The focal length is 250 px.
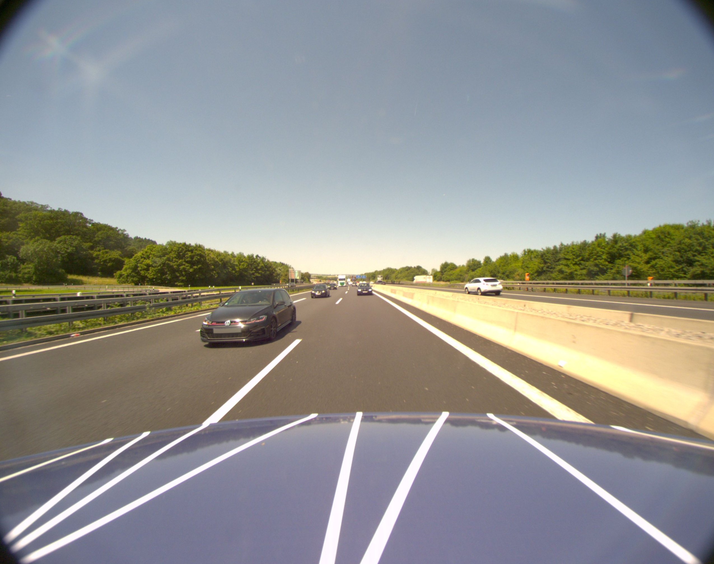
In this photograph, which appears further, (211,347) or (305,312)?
(305,312)

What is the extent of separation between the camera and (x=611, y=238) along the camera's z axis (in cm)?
5601

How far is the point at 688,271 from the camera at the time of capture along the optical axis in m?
41.9

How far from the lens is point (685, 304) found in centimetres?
1325

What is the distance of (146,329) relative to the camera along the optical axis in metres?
10.7

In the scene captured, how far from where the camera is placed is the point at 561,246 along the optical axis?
66745 mm

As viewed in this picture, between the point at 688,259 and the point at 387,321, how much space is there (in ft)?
212

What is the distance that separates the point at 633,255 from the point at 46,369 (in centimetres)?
7483

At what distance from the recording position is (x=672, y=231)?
154ft

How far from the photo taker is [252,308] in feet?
28.3

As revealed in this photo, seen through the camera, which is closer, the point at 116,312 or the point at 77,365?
the point at 77,365

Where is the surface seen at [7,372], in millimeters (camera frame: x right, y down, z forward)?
(-7412, 1930, 5472)

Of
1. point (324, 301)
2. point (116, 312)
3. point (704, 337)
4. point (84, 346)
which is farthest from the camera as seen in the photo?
point (324, 301)

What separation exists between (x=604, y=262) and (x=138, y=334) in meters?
76.1

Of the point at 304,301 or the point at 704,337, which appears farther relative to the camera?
the point at 304,301

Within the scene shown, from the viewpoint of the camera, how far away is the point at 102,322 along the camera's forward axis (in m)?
11.0

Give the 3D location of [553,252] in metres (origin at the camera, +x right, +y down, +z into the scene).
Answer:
(52.19, -7.64, 67.04)

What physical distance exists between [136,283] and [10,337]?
3562 inches

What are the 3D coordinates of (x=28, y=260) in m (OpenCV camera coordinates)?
(-97.98, -6.39, 77.23)

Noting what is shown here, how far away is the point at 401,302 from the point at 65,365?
16.0m

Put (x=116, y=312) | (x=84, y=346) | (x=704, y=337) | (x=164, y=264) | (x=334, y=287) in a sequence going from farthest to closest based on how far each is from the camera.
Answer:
(x=164, y=264) > (x=334, y=287) > (x=116, y=312) > (x=84, y=346) > (x=704, y=337)

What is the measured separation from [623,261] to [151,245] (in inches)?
4616

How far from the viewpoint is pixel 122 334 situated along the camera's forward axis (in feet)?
31.2
